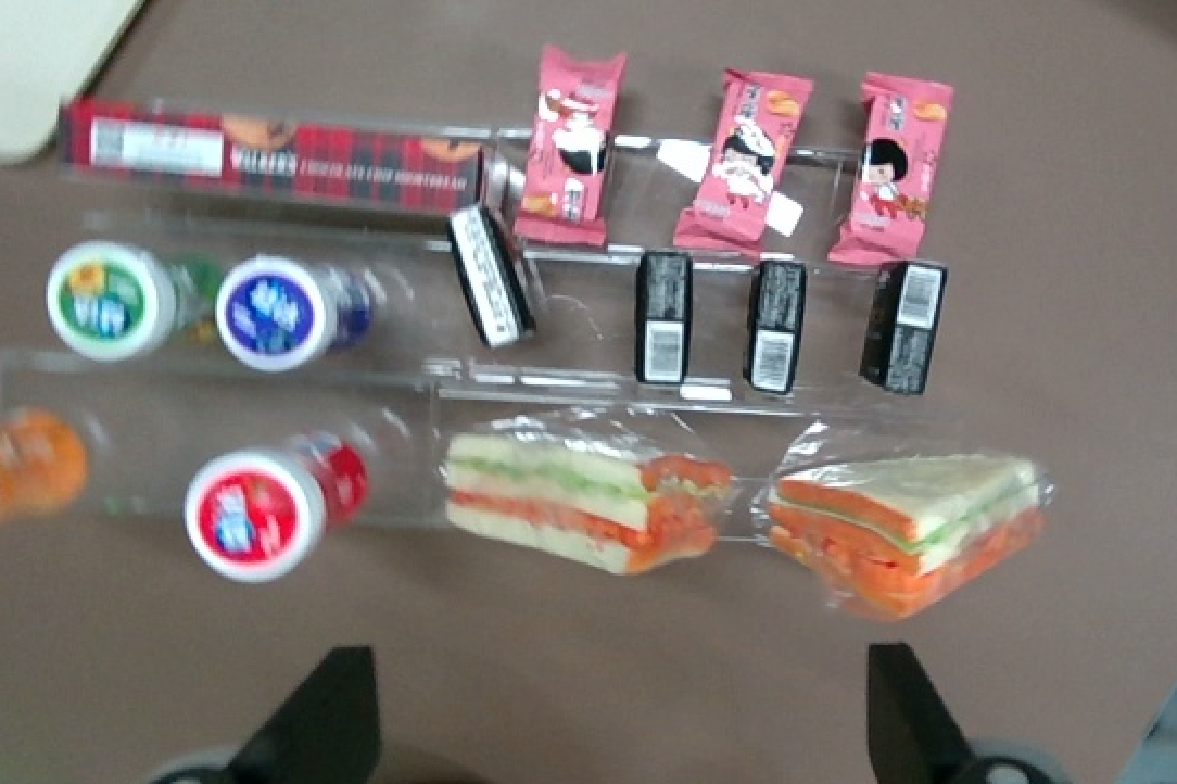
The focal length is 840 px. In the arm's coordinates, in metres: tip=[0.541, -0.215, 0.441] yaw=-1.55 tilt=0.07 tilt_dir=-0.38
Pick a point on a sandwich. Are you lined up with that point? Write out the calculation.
Sandwich: pixel (908, 530)
Spot straight below the gripper: (649, 459)
Gap right in the image ≈ 0.109 m
Gap up in the image ≈ -0.029 m
Image right, in the arm's axes = (cos(yaw), sin(yaw)) = (cos(-1.55), sin(-1.55)) = (0.021, -1.000)
Image up, in the arm's axes = (-sin(yaw), cos(yaw)) = (1.000, 0.021)
Move = gap right × image right + gap up × image up = 0.109 × (0.021, -1.000) + (-0.029) × (1.000, 0.021) = (-0.027, -0.110) m
Goal = tip + move = (0.541, -0.215) + (-0.027, -0.110) = (0.514, -0.325) m
Length of the move = √((-0.027)² + (-0.110)²) = 0.113 m
Lined up (within 0.02 m)? 0.113 ≥ 0.02, so no
